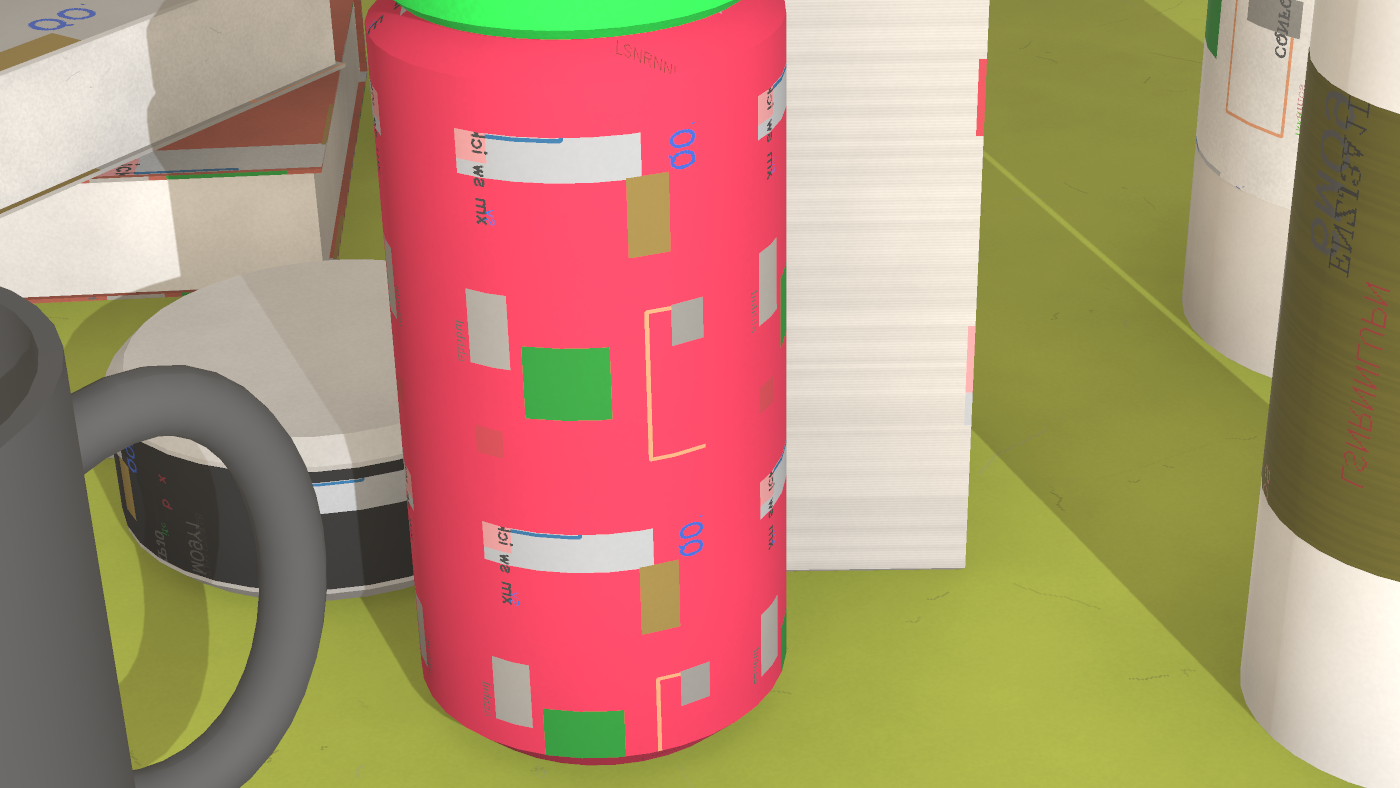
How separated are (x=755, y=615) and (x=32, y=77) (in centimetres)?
23.4

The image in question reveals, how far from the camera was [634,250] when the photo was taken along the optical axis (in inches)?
13.30

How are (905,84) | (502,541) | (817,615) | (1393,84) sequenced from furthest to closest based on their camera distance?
(817,615), (905,84), (502,541), (1393,84)

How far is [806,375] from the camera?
1.375 ft

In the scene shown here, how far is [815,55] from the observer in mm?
391

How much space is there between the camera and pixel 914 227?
0.405 meters

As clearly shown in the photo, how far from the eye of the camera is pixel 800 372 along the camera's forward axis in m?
0.419

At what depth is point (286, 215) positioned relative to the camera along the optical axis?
54.6 centimetres

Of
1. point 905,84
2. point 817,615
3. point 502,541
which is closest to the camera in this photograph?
point 502,541

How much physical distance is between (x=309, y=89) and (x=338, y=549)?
0.197 meters

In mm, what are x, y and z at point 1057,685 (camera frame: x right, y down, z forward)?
(63, 51, 405)

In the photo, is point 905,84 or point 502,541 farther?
point 905,84

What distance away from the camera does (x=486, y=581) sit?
36.9 cm

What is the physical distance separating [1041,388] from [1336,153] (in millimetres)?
166

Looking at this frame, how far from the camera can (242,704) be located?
34.3 cm

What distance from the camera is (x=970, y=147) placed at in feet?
1.307

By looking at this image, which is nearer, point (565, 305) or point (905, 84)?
point (565, 305)

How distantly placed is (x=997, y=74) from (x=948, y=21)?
0.965 feet

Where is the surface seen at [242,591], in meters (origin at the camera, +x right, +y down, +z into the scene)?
(-0.085, 0.037, 0.432)

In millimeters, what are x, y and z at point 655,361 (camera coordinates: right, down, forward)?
(-7, -5, 347)

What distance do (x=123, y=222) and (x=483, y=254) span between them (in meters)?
0.230

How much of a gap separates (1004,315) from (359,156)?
0.193m

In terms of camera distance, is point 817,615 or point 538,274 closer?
point 538,274
